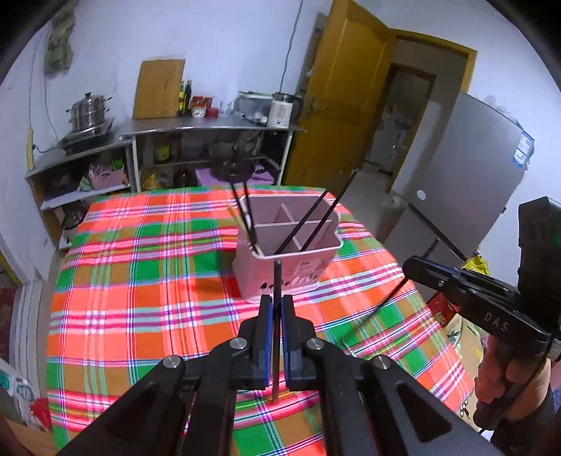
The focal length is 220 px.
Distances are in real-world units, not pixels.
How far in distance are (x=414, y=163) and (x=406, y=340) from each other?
294.3cm

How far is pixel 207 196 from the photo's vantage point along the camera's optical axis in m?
0.547

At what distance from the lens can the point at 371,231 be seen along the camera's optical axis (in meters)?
1.977

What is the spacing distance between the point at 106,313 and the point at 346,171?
7.339ft

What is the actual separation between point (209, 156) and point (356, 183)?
209.1 centimetres

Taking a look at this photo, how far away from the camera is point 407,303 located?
0.399 m

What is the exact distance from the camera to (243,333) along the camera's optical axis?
90 millimetres

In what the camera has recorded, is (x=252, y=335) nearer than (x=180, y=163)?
Yes

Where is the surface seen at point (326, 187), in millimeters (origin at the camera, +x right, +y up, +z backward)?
(489, 584, -2074)

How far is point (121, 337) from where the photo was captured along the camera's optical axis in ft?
0.773

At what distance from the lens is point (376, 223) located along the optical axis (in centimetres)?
212.4

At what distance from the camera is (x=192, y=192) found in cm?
55.3

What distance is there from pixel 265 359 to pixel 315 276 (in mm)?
308

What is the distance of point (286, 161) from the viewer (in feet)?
5.444

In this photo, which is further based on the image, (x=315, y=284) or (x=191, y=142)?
(x=191, y=142)

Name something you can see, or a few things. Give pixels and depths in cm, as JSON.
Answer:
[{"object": "caddy", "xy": [291, 267], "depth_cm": 31.4}]

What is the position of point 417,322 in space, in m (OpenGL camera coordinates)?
(0.297, -0.165, -0.370)

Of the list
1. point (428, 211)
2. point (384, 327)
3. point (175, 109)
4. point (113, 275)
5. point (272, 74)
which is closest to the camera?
point (113, 275)
